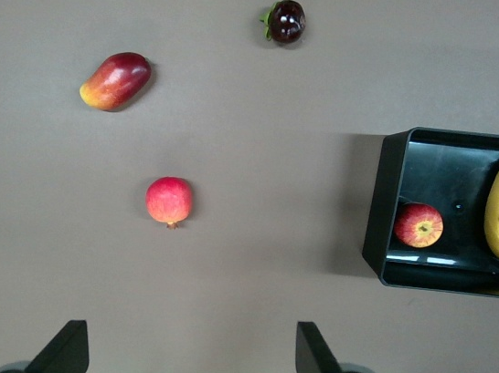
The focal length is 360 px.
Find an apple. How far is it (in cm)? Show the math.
Position in the image: (419, 221)
Opposite edges: (414, 247), (423, 203)
Size in pixels = √((423 − 414)² + (247 − 203)²) = 45 px
True size ≈ 7.2 cm
Depth = focal length × true size / size in pixels = 360 × 7.2 / 45 = 57.6 cm
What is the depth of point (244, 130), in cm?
60.8
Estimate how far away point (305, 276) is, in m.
0.65
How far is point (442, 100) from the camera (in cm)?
58.9
